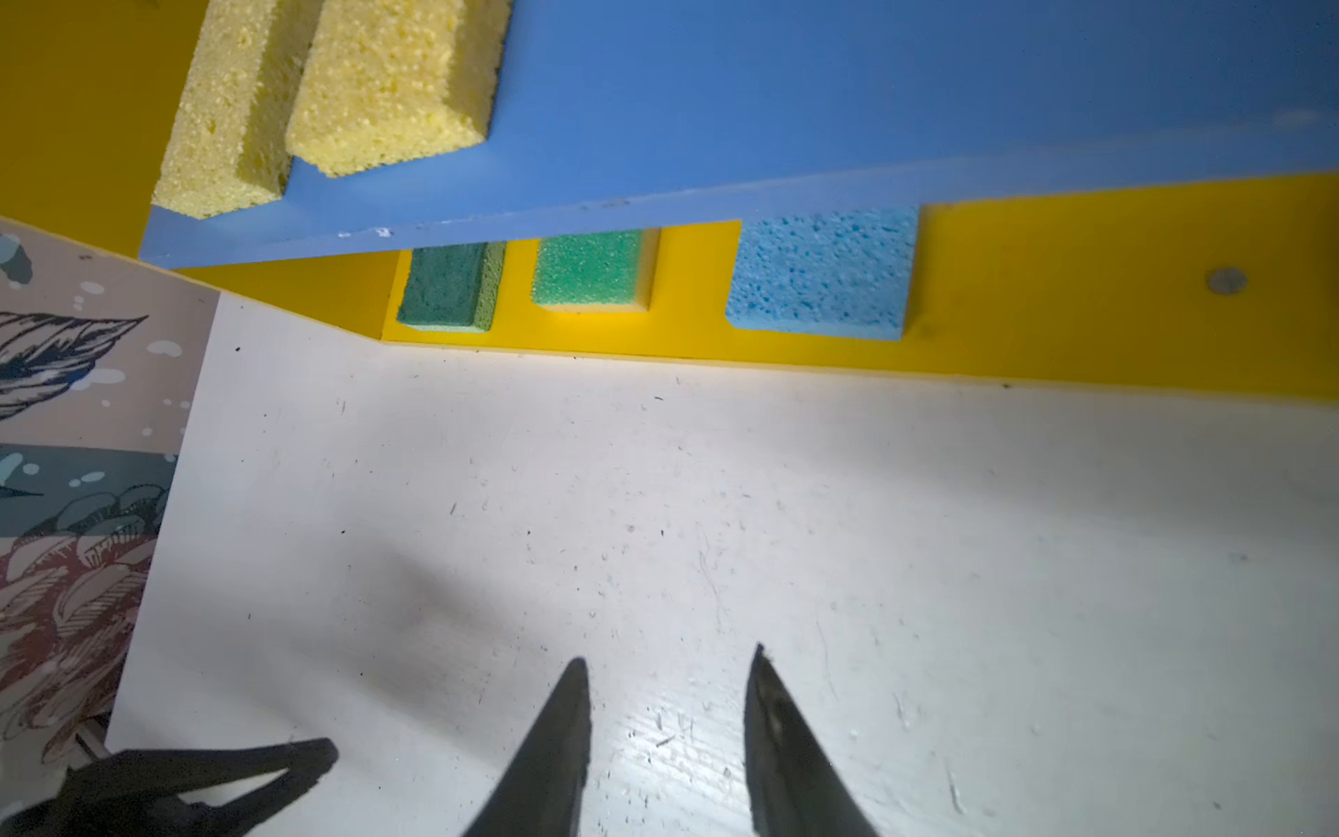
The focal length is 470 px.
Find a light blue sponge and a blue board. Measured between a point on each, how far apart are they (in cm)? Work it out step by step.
Light blue sponge: at (820, 268), depth ~ 20.5 cm
Blue board: at (685, 111), depth ~ 10.4 cm
Gap across the image ~ 6.3 cm
Depth gap = 20.5 - 10.4 = 10.1 cm
Distance = sqrt(gap across the image**2 + depth gap**2) = sqrt(6.3**2 + 10.1**2) = 11.9 cm
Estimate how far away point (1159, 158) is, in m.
0.071
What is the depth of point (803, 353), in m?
0.220
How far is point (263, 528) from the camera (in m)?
0.413
